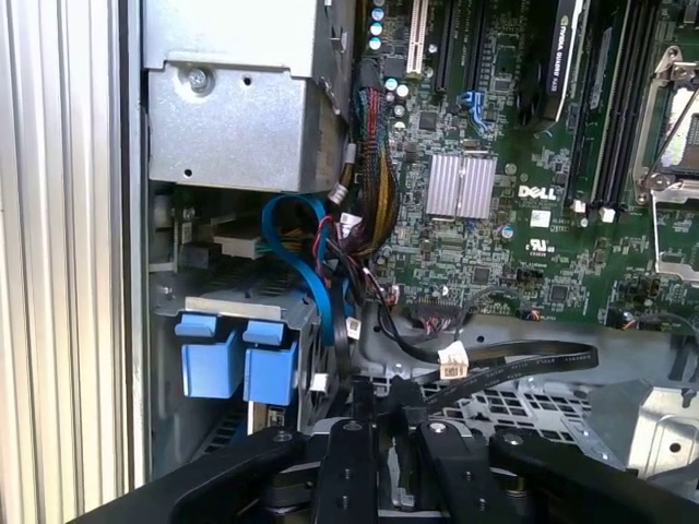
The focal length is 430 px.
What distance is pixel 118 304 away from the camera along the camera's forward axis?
179mm

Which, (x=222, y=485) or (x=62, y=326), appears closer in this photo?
(x=222, y=485)

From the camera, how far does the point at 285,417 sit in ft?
0.68

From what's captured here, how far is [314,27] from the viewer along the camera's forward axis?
15.9 cm

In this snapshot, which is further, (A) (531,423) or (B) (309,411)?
(A) (531,423)

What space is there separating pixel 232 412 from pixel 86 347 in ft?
0.51

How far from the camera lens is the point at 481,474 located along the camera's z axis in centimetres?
8.7

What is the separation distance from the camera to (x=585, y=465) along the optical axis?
0.298ft

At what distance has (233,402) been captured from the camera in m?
0.33

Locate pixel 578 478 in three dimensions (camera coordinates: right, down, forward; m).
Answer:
(0.046, 0.043, 0.086)

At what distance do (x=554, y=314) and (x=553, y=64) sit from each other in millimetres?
177

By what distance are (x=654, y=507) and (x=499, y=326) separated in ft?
0.86

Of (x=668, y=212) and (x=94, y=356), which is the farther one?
(x=668, y=212)

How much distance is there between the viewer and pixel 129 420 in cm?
19.3

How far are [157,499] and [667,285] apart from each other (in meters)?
0.35

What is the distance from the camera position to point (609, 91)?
0.26 meters

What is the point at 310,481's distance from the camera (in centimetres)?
10.4

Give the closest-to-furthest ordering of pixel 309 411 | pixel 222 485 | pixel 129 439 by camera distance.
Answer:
pixel 222 485, pixel 129 439, pixel 309 411

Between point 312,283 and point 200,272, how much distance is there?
59 millimetres

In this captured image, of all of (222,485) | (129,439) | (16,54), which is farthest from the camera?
(129,439)

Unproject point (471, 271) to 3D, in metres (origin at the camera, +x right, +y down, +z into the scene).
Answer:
(0.088, 0.003, 0.315)

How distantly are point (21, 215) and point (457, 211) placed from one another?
0.24 meters

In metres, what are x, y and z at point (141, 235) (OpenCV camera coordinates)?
(-0.086, -0.013, 0.177)
